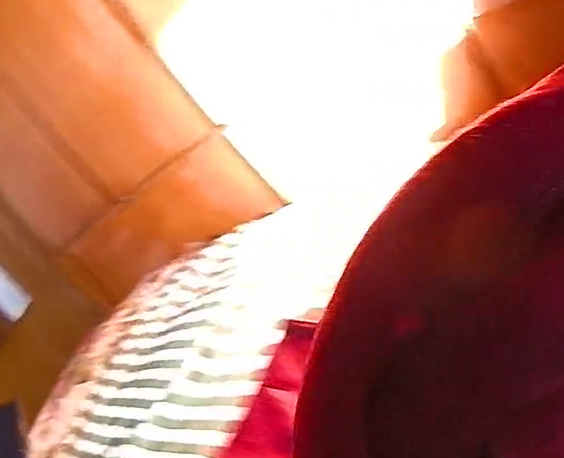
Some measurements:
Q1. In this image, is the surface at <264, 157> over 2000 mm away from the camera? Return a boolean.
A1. False

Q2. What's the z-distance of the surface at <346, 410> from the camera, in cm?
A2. 7.7 cm

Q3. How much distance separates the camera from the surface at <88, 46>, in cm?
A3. 76.0 cm

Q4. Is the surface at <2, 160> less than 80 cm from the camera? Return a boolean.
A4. False

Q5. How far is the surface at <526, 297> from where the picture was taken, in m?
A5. 0.089 m

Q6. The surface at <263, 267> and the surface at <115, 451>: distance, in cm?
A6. 28.2 cm

